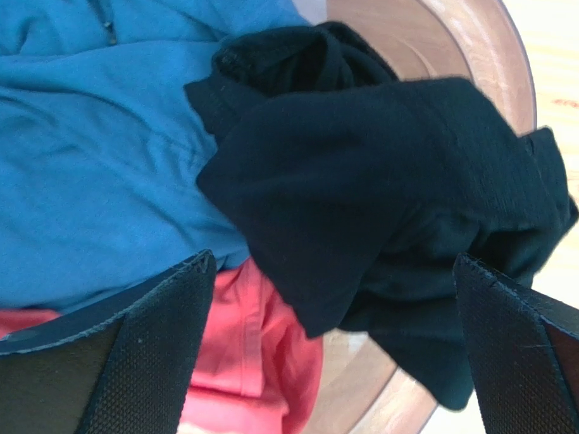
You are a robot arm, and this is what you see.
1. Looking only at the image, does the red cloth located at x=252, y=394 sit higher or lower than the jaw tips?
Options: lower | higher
lower
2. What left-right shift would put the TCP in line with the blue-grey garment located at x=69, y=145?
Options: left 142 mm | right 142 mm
left 142 mm
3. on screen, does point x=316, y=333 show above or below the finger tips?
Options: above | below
below
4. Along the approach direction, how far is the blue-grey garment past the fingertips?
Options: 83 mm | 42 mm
83 mm
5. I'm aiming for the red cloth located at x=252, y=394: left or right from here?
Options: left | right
left
